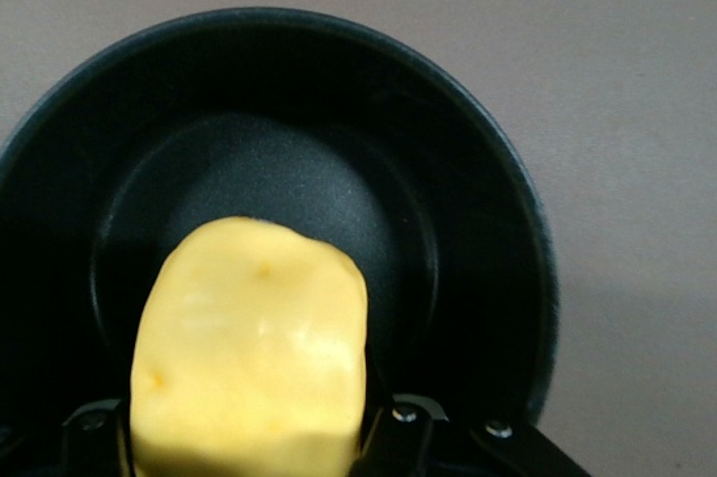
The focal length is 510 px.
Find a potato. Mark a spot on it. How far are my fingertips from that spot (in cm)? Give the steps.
Where the fingertips would meet: at (267, 367), depth ≈ 16.4 cm
Potato: at (251, 363), depth ≈ 10.6 cm
Ahead = object depth - fingertip depth = 10.6 - 16.4 = -5.8 cm
Right of the fingertips ≈ 0.0 cm
Down from the fingertips ≈ -2.2 cm
Distance = √(ahead² + right² + down²) = √((-5.8)² + 0.0² + (-2.2)²) = 6.2 cm
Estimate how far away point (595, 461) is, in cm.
22.6
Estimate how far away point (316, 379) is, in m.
0.107
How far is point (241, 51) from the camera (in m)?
0.163
